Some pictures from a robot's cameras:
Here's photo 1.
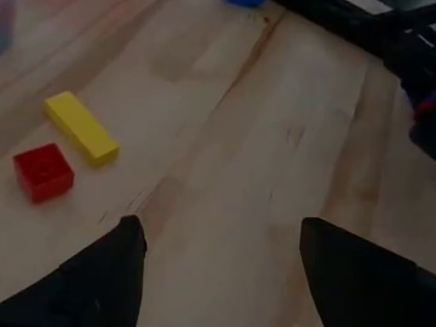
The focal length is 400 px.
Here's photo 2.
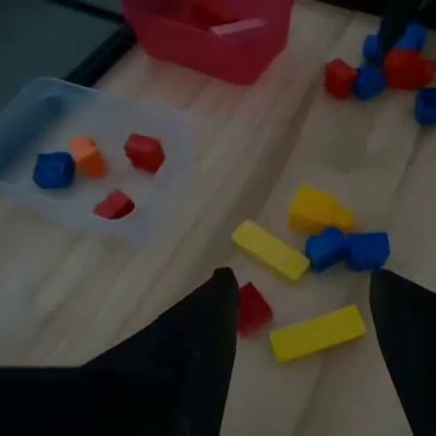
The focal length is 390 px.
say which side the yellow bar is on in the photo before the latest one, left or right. Left.
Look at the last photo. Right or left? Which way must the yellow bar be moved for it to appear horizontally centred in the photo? Left.
